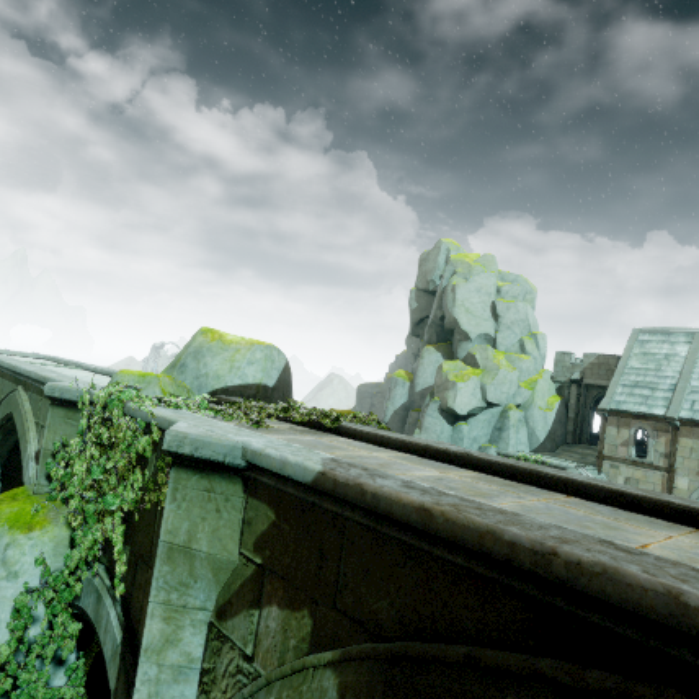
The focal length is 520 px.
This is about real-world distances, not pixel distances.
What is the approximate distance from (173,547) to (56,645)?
12.9 feet

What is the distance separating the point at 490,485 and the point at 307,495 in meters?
2.73

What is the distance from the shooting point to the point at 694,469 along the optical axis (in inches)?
1186

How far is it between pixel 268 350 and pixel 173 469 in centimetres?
827

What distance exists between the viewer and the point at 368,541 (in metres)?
4.16

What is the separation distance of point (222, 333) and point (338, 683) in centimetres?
1084

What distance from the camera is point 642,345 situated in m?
35.9

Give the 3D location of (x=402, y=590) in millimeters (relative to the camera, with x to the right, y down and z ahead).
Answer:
(382, 1758, 3860)

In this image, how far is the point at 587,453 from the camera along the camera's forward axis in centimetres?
3736

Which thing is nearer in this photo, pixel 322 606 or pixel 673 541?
pixel 322 606

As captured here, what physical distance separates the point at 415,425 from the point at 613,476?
14.8m

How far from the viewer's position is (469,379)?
38.2 metres

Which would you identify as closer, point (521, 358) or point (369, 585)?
point (369, 585)

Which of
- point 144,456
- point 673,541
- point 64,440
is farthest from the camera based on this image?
point 64,440

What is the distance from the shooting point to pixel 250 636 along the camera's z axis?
504cm

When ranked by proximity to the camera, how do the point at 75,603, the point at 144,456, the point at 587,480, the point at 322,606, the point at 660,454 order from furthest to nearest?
1. the point at 660,454
2. the point at 75,603
3. the point at 144,456
4. the point at 587,480
5. the point at 322,606

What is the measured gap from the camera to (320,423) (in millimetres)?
9818

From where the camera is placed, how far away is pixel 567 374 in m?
40.9

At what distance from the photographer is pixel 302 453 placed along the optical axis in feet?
17.0

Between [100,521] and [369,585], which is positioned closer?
[369,585]

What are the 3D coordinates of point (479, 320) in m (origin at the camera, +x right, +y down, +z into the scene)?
(10.45, -2.29, 42.50)

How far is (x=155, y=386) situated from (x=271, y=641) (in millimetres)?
8495

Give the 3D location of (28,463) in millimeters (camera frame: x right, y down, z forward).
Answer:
(-6909, 2448, 11113)
